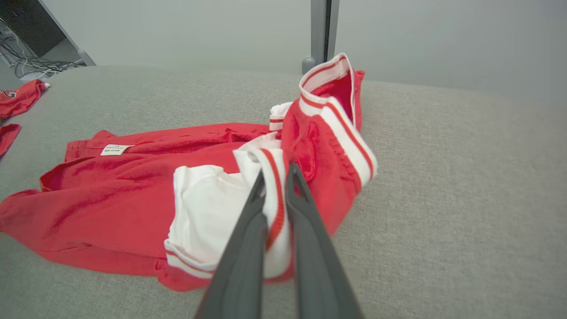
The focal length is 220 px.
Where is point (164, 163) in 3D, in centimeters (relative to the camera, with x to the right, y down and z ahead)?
(-12.3, 0.6, 22.4)

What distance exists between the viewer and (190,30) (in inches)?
25.67

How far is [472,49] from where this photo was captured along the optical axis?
0.466 meters

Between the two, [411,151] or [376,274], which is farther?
[411,151]

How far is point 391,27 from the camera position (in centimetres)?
48.8

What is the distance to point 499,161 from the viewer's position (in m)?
0.220

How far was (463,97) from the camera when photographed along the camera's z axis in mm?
300

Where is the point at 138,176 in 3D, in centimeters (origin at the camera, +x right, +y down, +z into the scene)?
(-15.2, 2.1, 22.5)

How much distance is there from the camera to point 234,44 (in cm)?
64.5

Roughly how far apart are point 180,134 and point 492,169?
1.145 ft

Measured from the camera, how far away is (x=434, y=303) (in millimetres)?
154

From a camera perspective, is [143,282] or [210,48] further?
[210,48]

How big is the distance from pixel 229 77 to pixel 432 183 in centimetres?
34.2

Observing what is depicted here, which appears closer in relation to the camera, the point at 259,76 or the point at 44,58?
the point at 259,76

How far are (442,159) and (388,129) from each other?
64mm

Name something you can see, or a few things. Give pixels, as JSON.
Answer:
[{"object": "white sleeve", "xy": [208, 208]}]

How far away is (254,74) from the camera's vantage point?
388 millimetres

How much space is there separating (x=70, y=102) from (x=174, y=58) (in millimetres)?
456
